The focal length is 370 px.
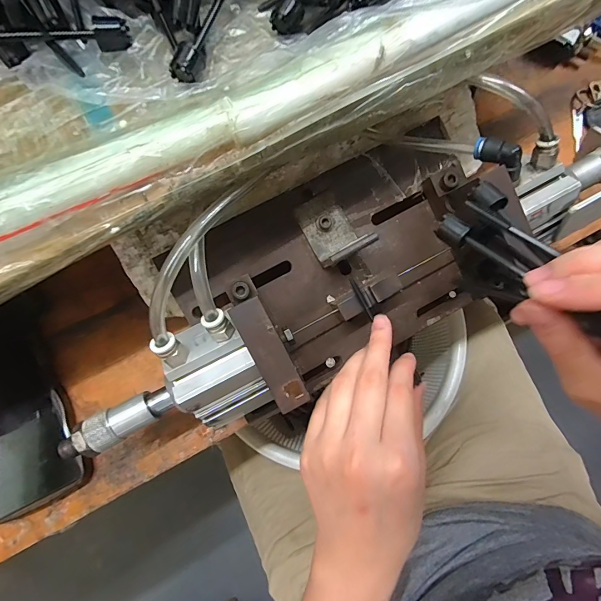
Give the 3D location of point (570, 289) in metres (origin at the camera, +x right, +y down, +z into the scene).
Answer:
(0.108, -0.004, 0.139)

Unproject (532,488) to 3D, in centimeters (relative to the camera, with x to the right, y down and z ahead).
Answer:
(26.1, 21.2, 38.3)

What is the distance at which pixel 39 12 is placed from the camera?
0.206 m

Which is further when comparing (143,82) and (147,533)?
(147,533)

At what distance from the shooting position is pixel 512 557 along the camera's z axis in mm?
284

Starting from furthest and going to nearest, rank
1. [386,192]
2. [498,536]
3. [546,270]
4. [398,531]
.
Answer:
[498,536] → [386,192] → [398,531] → [546,270]

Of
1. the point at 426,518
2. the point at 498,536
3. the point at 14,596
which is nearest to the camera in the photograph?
the point at 498,536

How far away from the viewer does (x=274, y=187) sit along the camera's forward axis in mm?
297

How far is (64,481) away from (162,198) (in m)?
0.241

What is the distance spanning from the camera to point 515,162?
22.9 centimetres

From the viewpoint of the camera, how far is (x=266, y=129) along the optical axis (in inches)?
7.85

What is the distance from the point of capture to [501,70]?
14.55 inches

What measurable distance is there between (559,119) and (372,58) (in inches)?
10.80

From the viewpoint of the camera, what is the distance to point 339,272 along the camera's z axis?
289 millimetres

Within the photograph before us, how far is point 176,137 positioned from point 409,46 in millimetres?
134

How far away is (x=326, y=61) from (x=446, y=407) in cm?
42.0

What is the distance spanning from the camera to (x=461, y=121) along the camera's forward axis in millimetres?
315

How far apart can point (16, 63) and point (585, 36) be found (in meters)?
0.477

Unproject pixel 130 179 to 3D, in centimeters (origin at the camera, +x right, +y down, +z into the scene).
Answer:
(-8.3, -5.9, 19.3)

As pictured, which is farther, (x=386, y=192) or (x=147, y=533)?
(x=147, y=533)

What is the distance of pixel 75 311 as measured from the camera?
0.335m

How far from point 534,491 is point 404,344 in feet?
0.863

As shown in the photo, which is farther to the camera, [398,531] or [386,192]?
[386,192]
